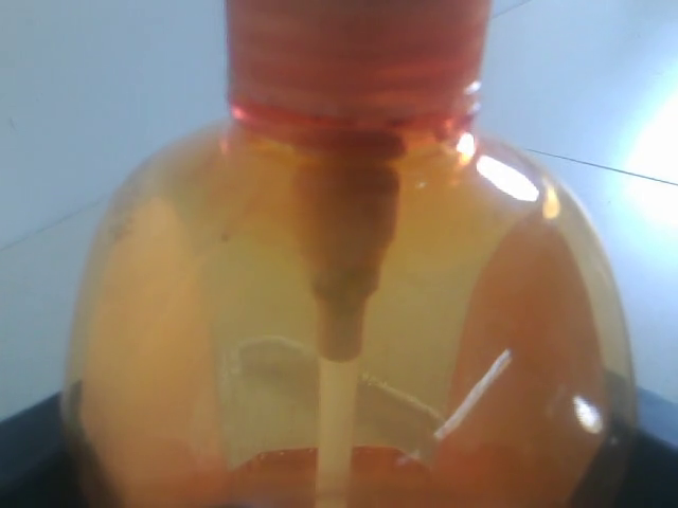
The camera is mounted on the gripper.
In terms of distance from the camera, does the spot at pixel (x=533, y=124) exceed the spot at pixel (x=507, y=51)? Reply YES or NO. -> NO
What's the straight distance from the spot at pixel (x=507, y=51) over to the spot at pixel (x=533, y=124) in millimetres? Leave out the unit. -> 323
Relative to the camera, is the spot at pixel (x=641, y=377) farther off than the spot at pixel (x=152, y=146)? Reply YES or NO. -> NO
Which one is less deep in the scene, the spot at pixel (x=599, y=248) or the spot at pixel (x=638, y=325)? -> spot at pixel (x=638, y=325)
